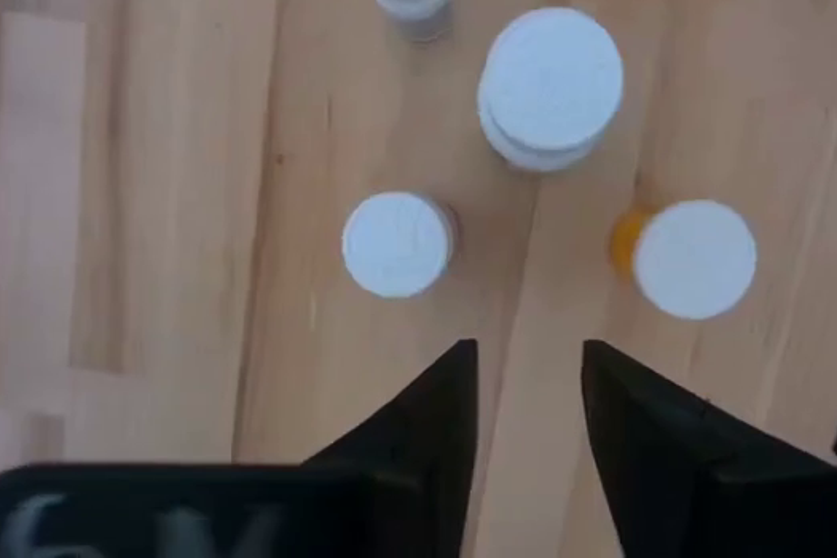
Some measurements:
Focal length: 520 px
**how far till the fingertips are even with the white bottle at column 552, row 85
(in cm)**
8.3cm.

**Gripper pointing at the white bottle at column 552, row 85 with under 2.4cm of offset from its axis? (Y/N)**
N.

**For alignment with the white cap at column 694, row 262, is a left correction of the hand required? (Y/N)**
N.

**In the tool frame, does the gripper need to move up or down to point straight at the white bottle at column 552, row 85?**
Up.

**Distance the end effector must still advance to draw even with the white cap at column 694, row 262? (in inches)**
3.9in.

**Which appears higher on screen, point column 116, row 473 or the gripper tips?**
The gripper tips.

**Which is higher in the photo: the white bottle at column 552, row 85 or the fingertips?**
The white bottle at column 552, row 85.

